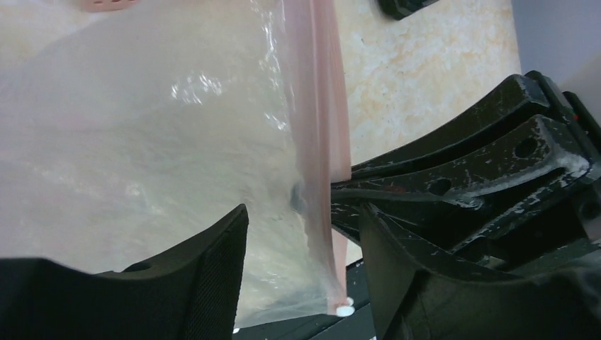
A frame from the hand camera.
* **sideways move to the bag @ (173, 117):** left 0.144 meters
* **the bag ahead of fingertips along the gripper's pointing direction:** 0.177 meters
